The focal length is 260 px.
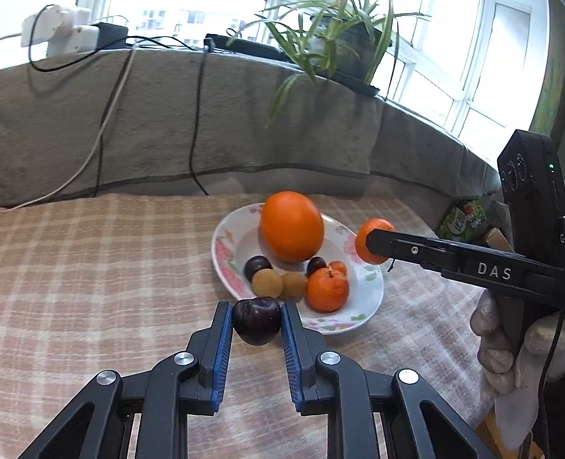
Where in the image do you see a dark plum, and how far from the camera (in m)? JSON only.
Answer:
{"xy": [256, 320], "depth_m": 0.107}

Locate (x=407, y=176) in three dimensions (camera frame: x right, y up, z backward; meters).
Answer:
(0.293, 0.125, -0.544)

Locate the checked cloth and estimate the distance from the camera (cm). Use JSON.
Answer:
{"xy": [72, 282], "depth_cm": 17.9}

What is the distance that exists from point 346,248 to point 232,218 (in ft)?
0.448

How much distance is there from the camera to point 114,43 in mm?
194

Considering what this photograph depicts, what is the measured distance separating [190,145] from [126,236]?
0.150 m

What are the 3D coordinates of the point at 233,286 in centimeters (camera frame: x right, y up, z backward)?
(-3.9, -4.5, -19.8)

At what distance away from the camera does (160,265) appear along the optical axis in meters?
0.233

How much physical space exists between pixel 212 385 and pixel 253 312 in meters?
0.044

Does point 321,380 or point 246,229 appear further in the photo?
point 246,229

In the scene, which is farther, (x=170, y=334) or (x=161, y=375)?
(x=170, y=334)

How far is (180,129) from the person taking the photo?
300 millimetres

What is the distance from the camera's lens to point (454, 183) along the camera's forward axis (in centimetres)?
62.6

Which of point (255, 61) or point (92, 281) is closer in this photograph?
point (92, 281)

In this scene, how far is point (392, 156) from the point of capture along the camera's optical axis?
1.589 ft

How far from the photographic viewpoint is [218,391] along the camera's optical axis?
0.067 metres

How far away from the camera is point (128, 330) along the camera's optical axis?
0.168 meters

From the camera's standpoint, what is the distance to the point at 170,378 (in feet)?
0.206

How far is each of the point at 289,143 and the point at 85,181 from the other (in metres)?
0.308

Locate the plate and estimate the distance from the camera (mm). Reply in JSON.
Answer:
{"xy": [367, 295], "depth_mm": 243}
